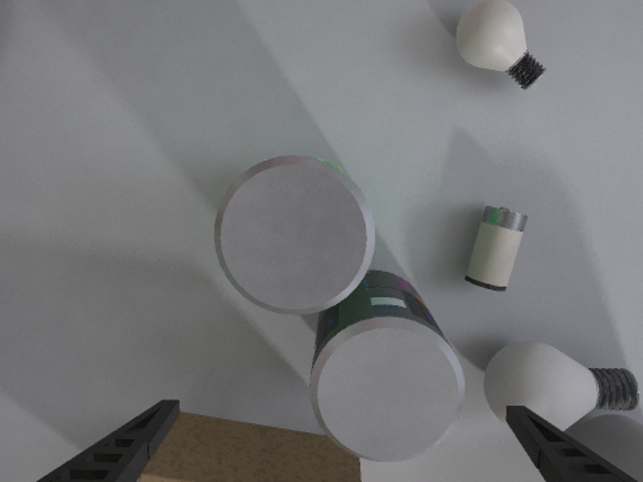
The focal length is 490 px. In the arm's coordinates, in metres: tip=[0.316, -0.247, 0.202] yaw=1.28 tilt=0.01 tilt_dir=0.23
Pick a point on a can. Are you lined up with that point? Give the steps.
Can: pixel (385, 372)
Going straight down, the gripper lands at: (339, 264)
Gap right in the picture: about 0.021 m
Gap up in the picture: about -0.028 m
Picture right, in the arm's axes = (cos(yaw), sin(yaw)) = (cos(1.28), sin(1.28)) = (0.287, 0.958)
Picture up, in the arm's axes = (-sin(yaw), cos(yaw)) = (-0.958, 0.287)
Move = gap right * picture right + gap up * picture up = 0.021 * (0.287, 0.958) + (-0.028) * (-0.958, 0.287) = (0.033, 0.012) m
Goal = tip + move = (0.316, -0.247) + (0.033, 0.012) = (0.349, -0.235) m
Length of the move = sqrt(0.033^2 + 0.012^2) = 0.035 m
Lined up (within 0.02 m)? 0.035 >= 0.02, so no
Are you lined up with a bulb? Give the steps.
Bulb: pixel (555, 384)
Going straight down, the gripper lands at: (339, 264)
Gap right in the picture: about 0.125 m
Gap up in the picture: about -0.059 m
Picture right, in the arm's axes = (cos(yaw), sin(yaw)) = (cos(1.28), sin(1.28)) = (0.287, 0.958)
Picture up, in the arm's axes = (-sin(yaw), cos(yaw)) = (-0.958, 0.287)
Move = gap right * picture right + gap up * picture up = 0.125 * (0.287, 0.958) + (-0.059) * (-0.958, 0.287) = (0.092, 0.103) m
Goal = tip + move = (0.316, -0.247) + (0.092, 0.103) = (0.408, -0.144) m
Length of the move = sqrt(0.092^2 + 0.103^2) = 0.138 m
Lined up (within 0.02 m)? 0.138 >= 0.02, so no
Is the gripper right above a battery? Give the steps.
Battery: pixel (496, 248)
Going straight down, the gripper lands at: (339, 264)
Gap right in the picture: about 0.096 m
Gap up in the picture: about 0.016 m
Picture right, in the arm's axes = (cos(yaw), sin(yaw)) = (cos(1.28), sin(1.28)) = (0.287, 0.958)
Picture up, in the arm's axes = (-sin(yaw), cos(yaw)) = (-0.958, 0.287)
Move = gap right * picture right + gap up * picture up = 0.096 * (0.287, 0.958) + 0.016 * (-0.958, 0.287) = (0.012, 0.097) m
Goal = tip + move = (0.316, -0.247) + (0.012, 0.097) = (0.328, -0.150) m
Length of the move = sqrt(0.012^2 + 0.097^2) = 0.098 m
Lined up (within 0.02 m)? 0.098 >= 0.02, so no
